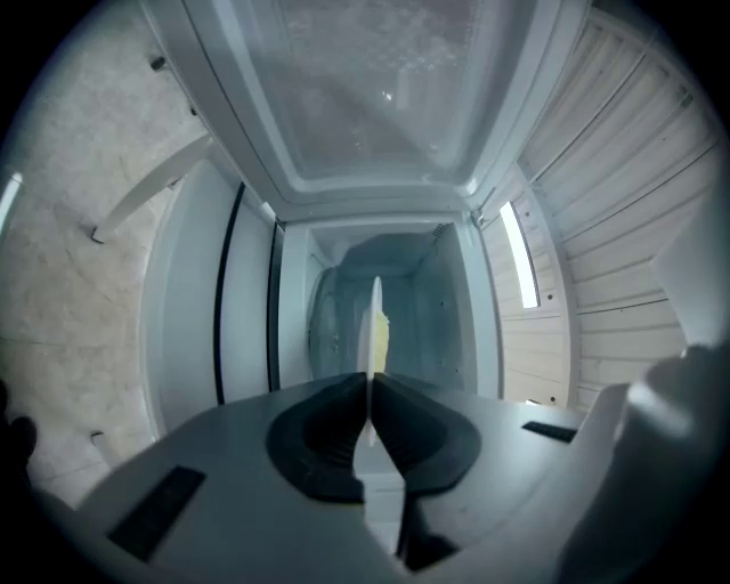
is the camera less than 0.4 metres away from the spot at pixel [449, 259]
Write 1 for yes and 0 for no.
1
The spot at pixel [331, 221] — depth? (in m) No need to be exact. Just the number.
0.18
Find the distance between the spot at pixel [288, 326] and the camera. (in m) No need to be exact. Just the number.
0.16
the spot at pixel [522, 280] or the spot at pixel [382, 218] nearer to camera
spot at pixel [382, 218]
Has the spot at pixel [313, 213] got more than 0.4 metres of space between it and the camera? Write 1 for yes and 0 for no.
0
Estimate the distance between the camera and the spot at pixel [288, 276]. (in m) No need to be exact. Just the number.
0.17
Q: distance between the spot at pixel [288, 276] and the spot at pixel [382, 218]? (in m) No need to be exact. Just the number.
0.12
